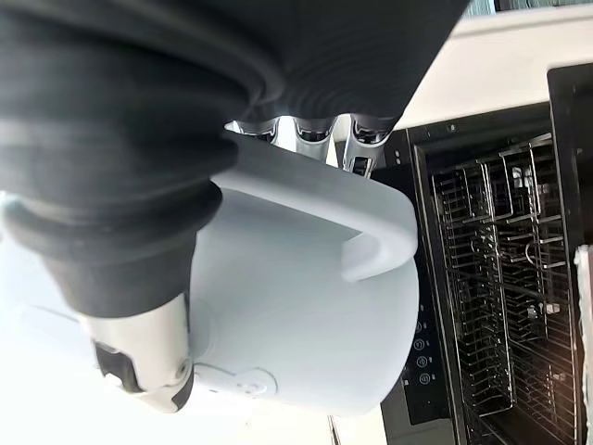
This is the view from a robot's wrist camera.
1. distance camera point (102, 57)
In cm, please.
around 3.9cm
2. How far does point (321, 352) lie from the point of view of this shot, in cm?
around 11.1cm
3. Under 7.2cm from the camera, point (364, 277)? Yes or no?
no
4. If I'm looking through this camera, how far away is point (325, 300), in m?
around 0.107m
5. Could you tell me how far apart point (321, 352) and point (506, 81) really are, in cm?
around 43.4cm
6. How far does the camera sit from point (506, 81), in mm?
around 358mm
